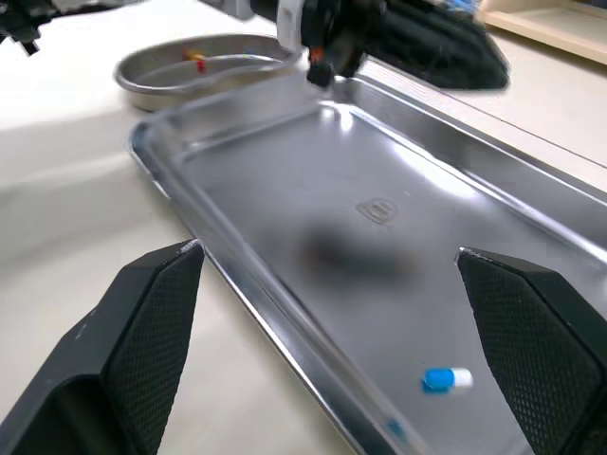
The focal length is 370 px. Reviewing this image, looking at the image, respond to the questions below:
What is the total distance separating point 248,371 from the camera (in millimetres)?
157

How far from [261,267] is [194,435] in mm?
84

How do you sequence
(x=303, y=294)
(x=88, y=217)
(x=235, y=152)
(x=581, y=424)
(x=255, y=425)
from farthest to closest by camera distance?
(x=235, y=152), (x=88, y=217), (x=303, y=294), (x=255, y=425), (x=581, y=424)

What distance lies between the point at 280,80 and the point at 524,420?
300mm

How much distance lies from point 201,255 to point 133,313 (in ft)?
0.118

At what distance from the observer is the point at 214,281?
19.0 cm

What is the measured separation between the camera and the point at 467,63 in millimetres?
175

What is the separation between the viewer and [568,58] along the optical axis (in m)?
0.447

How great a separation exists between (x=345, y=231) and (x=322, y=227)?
14mm

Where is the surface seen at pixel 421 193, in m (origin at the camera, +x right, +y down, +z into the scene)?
(0.081, -0.026, 0.251)

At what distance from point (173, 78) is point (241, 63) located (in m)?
0.075

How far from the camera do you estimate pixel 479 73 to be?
17.7cm

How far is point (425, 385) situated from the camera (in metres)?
0.157

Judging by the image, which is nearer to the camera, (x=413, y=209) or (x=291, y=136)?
(x=413, y=209)

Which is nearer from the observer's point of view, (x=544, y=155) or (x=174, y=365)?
(x=174, y=365)

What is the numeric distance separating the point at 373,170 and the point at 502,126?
140 mm

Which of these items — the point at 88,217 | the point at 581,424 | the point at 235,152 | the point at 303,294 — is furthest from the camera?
the point at 235,152

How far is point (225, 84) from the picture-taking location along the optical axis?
32.3 centimetres

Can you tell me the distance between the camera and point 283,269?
19.9 centimetres

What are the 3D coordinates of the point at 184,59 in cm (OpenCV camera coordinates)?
(-12.4, -18.4, 39.0)

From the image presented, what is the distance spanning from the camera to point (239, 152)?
0.279m

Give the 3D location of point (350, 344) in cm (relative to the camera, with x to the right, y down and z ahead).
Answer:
(2.2, 5.1, 16.9)

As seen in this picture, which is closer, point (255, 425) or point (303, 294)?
point (255, 425)
